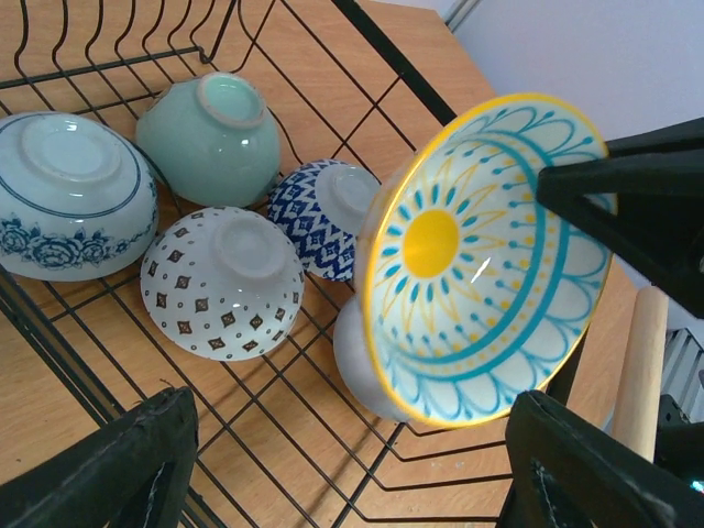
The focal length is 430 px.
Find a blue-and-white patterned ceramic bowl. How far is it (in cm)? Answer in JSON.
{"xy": [480, 285], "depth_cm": 20.1}
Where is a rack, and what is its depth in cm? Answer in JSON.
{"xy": [292, 451], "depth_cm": 31.1}
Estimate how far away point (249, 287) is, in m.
0.272
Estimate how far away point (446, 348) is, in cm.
19.2
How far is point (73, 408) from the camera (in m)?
0.257
